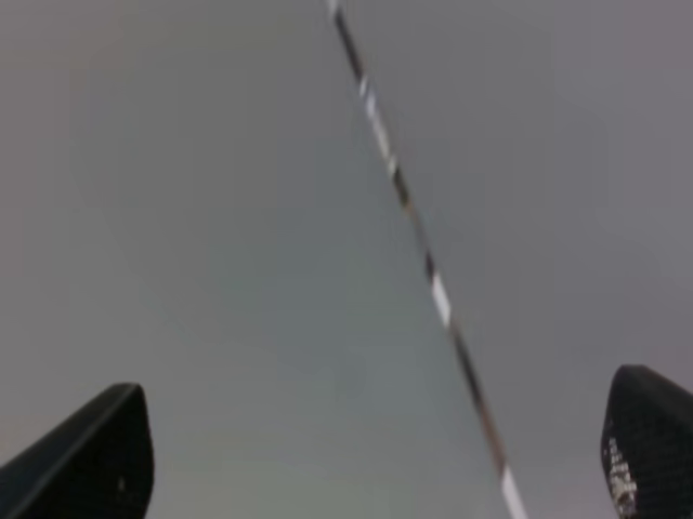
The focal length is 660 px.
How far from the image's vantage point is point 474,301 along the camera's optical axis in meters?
0.412

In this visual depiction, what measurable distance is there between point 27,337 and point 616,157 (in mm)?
380

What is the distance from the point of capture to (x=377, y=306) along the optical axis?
0.410m

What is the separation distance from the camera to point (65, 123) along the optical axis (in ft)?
1.359

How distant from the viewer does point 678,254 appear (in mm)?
412

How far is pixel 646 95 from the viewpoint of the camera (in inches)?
16.49

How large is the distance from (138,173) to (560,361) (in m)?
0.287

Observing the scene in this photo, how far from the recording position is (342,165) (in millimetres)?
416

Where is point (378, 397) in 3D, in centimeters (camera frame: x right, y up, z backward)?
(2.1, -8.6, -41.1)

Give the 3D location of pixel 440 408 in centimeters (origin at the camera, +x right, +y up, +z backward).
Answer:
(6.0, -9.3, -41.4)

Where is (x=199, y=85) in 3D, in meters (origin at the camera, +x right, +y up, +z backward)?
(-0.091, 0.110, -0.417)

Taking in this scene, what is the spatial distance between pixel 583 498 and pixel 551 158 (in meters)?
0.212

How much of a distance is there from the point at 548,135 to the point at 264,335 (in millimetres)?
218

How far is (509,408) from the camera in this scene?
0.410m

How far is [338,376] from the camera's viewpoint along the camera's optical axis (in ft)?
1.340

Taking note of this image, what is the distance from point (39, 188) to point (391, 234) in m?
0.220

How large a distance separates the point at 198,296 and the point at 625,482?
0.331 m

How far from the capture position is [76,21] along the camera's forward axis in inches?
16.40
